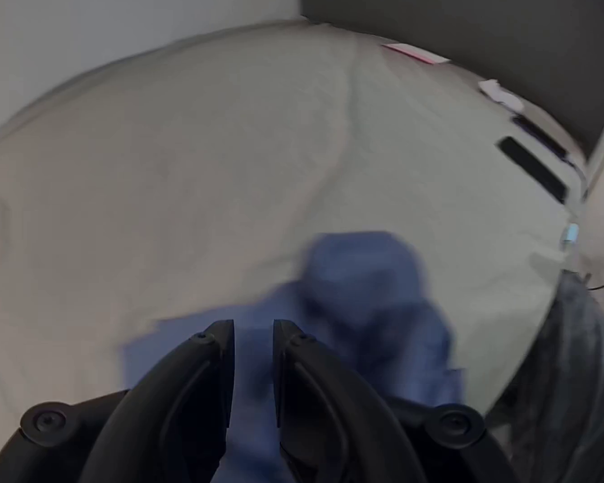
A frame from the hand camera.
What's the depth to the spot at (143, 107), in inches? Approx. 15.4in.
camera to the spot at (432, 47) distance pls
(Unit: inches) Approx. 26.1in.
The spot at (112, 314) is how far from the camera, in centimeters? Approx. 17.4cm.
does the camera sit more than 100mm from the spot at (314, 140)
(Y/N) Y.
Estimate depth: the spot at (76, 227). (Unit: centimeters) Approx. 22.3cm.
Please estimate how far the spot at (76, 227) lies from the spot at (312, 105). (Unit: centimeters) Approx. 37.7cm.
